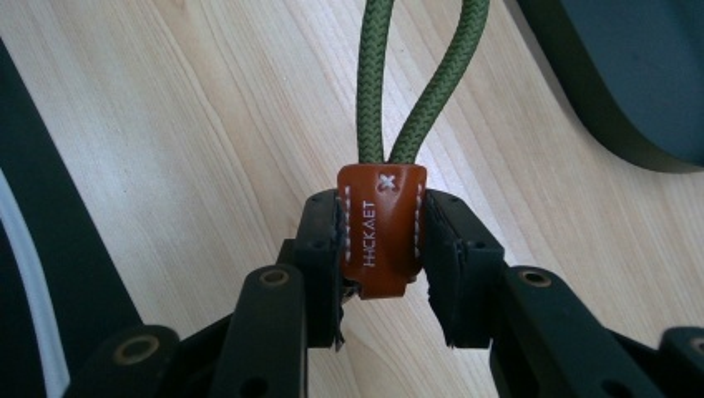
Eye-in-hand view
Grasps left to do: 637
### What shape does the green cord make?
The green cord makes a narrow loop that runs out of the top of the photo.

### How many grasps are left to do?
There are 637 grasps left to do.

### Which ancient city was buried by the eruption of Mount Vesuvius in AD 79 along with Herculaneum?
Pompeii

### The spot at column 467, row 279 or the spot at column 72, row 146, which one's closer? Format: JSON
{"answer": "spot at column 467, row 279"}

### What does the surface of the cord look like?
The cord has a woven, braided texture.

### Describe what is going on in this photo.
A black two-fingered gripper is holding a brown leather piece with a looped green cord attached to it. Beneath it is a light surface with a wood grain. Parts of dark objects show at the left side and in the upper right corner.

### Tell me if the brown leather tag at pixel column 381, row 228 is farther away than the spot at column 367, row 325. Format: JSON
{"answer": false}

